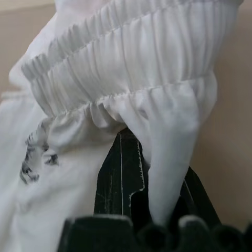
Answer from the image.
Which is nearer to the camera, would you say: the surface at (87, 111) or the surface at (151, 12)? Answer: The surface at (151, 12).
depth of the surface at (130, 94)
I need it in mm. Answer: Somewhere near 67 mm.
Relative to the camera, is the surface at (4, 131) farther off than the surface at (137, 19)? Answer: yes
